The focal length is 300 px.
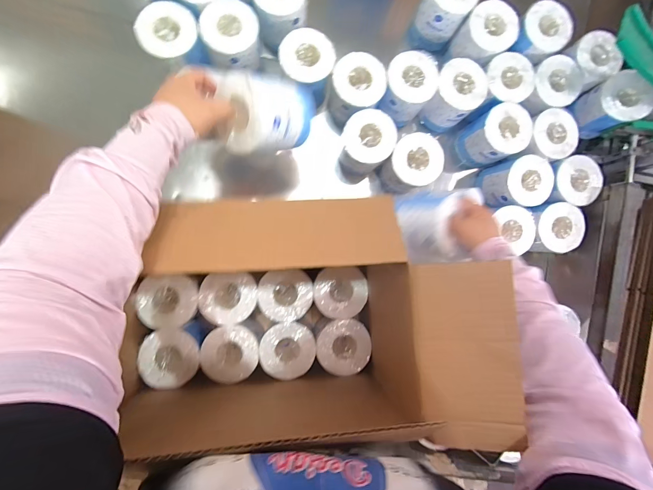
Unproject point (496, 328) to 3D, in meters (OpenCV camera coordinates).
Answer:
(0.178, 0.087, 0.312)

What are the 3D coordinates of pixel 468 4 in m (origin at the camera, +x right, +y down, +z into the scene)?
(0.272, -0.462, 0.575)

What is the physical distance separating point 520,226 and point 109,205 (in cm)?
65.0

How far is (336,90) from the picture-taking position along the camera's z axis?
21.24 inches

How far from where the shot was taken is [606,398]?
0.29 meters

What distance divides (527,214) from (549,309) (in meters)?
0.28

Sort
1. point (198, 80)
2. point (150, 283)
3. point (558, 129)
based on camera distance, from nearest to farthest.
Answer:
point (198, 80)
point (150, 283)
point (558, 129)

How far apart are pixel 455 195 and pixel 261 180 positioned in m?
0.46

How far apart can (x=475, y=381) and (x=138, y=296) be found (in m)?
0.51

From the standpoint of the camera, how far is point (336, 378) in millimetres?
542

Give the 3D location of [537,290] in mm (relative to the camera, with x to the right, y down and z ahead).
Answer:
(274, 59, 388)

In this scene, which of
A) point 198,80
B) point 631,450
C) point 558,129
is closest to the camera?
point 631,450

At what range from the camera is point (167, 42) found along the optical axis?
1.699ft

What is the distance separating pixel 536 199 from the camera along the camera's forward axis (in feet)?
1.91

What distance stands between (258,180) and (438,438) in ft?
2.07

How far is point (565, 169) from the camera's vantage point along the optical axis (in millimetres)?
595

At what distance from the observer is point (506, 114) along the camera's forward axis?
1.906ft

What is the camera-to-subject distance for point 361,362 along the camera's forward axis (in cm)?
53.0

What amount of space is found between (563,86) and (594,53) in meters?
0.10

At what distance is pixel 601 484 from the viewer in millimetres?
226

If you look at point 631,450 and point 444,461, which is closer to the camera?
point 631,450

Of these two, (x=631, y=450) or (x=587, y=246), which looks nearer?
(x=631, y=450)

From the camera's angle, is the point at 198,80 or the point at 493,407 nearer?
the point at 493,407
